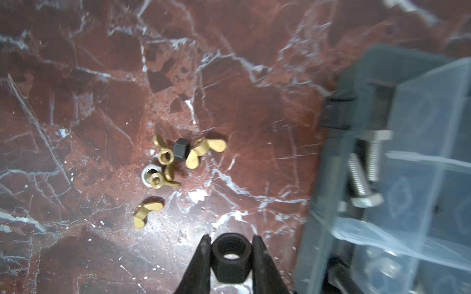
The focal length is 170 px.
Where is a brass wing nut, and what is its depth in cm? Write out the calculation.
Pixel: (143, 209)
Edge pixels: (133, 223), (155, 201)
Size in pixels = sqrt((155 - 133)^2 + (223 - 201)^2) = 31 px
Actual size ≈ 3.5 cm
Depth = focal length * actual size / size in pixels = 170 * 3.5 / 31 = 19.2 cm
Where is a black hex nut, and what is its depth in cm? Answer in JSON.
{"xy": [182, 144], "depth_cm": 17.2}
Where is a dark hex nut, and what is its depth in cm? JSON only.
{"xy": [231, 243], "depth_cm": 9.5}
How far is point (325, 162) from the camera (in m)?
0.17
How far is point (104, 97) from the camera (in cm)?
19.2
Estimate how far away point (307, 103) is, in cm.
18.3
